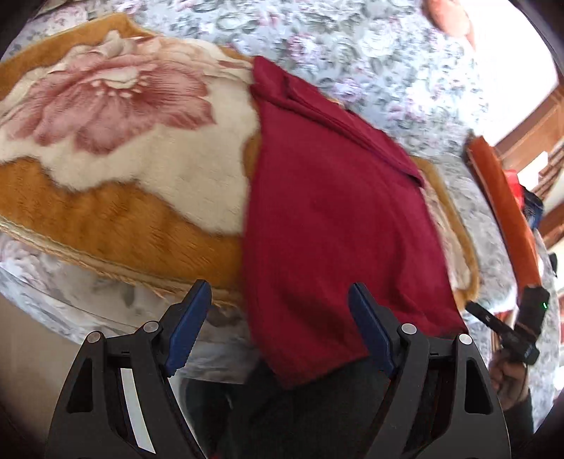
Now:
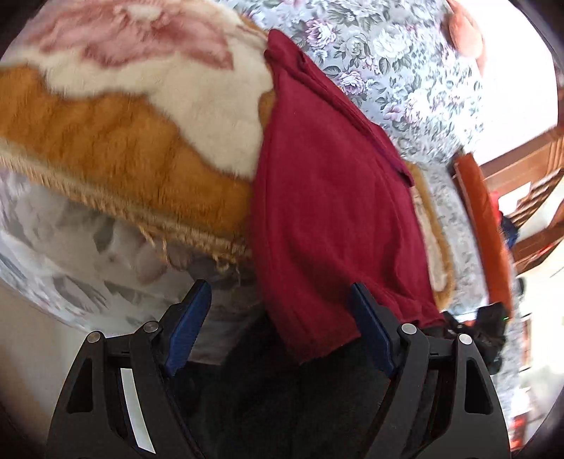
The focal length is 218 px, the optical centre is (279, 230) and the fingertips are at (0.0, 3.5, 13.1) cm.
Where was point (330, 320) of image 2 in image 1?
[318, 351]
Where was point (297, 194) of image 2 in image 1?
[287, 238]
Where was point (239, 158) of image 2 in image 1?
[228, 217]
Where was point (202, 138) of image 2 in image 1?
[192, 208]
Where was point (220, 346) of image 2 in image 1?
[240, 369]
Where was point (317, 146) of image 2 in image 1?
[308, 179]
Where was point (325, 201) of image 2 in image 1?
[318, 236]
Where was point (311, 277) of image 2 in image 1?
[300, 313]
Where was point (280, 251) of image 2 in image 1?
[268, 295]
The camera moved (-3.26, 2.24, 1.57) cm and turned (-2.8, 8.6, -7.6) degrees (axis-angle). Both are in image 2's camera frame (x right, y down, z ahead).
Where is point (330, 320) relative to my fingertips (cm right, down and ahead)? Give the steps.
Same point in image 1: (318, 351)
Lens distortion: large, but it mostly cancels out here
With the camera's turn undone = (318, 351) rotated by (2.8, -8.6, 7.6) degrees = (269, 338)
Disparity in x = 269 - 330 = -61 px
Pixels from centre = 269 - 279 = -10 px
Depth = (focal length * move right - pixels from centre * move ahead) / disparity = (218 * (-3.26) - (-10) * 1.57) / (-61) = (-710.68 - (-15.7)) / (-61) = -694.98 / (-61) = 11.4 cm
Right of the camera: about 2.9 cm
Down from the camera: about 5.1 cm
From the fingertips = (right, down, depth) - fingertips = (2.9, 5.1, 11.4) - (0.0, 3.5, 13.1) = (2.9, 1.6, -1.7) cm
Between the fingers? maybe
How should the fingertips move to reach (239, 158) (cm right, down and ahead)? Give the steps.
Same point in image 1: (228, 217)
Lens distortion: small
With the camera's turn undone = (228, 217) rotated by (2.8, -8.6, 7.6) degrees = (195, 196)
Disparity in x = 195 - 239 = -44 px
Pixels from centre = 195 - 279 = -84 px
Depth = (focal length * move right - pixels from centre * move ahead) / disparity = (218 * (-3.26) - (-84) * 1.57) / (-44) = (-710.68 - (-131.88)) / (-44) = -578.8 / (-44) = 13.2 cm
Right of the camera: about -2.5 cm
Down from the camera: about -4.6 cm
From the fingertips = (right, down, depth) - fingertips = (-2.5, -4.6, 13.2) - (0.0, 3.5, 13.1) = (-2.5, -8.1, 0.1) cm
Between the fingers? no
